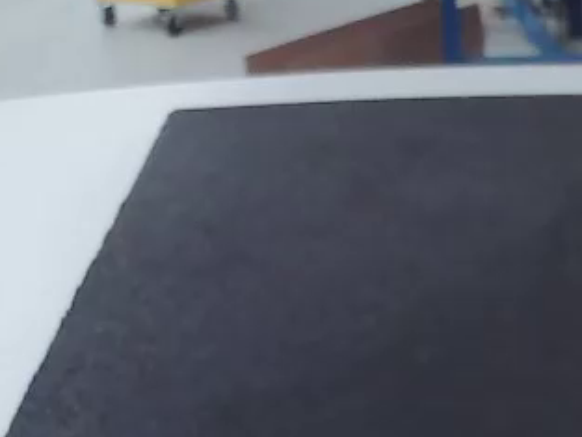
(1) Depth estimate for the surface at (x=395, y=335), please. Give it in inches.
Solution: about 21.8 inches
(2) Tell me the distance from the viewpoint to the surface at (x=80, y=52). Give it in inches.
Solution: about 169.3 inches
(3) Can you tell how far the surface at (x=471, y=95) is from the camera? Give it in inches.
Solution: about 37.6 inches
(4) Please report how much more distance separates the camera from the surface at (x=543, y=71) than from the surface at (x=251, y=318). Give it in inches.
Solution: about 17.3 inches
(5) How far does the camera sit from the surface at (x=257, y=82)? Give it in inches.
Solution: about 41.6 inches
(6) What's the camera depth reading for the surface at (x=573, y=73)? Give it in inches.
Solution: about 40.0 inches
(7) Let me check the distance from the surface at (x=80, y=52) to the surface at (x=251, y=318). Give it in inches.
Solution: about 153.4 inches
